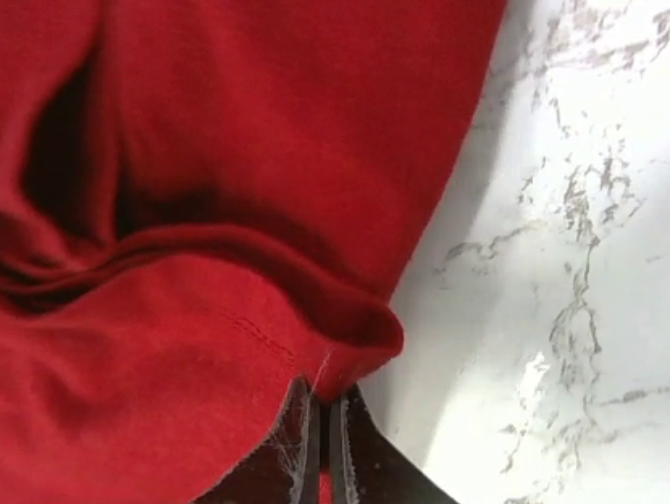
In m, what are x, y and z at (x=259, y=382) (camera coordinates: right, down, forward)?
(-0.021, 0.035, 0.169)

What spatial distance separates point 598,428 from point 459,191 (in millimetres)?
68

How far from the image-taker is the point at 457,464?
171 mm

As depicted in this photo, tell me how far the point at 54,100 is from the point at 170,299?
0.057 meters

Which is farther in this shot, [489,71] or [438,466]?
[438,466]

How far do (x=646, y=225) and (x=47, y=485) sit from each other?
8.30 inches

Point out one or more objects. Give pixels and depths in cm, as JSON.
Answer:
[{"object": "shirt", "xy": [146, 243], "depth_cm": 16.2}]

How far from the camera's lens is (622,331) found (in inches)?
5.56

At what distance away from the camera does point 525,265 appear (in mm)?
145

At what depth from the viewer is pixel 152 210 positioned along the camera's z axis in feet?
0.534

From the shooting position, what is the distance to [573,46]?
12.7 centimetres

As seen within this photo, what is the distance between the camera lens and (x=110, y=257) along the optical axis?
16.5cm

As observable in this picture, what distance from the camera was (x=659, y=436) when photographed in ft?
0.477

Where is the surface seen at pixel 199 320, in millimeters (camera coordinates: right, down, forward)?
(-36, 19, 169)

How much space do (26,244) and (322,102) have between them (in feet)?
0.304

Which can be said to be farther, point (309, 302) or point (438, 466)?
point (438, 466)

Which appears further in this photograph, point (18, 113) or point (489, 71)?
point (18, 113)

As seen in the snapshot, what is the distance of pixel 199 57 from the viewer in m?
0.144
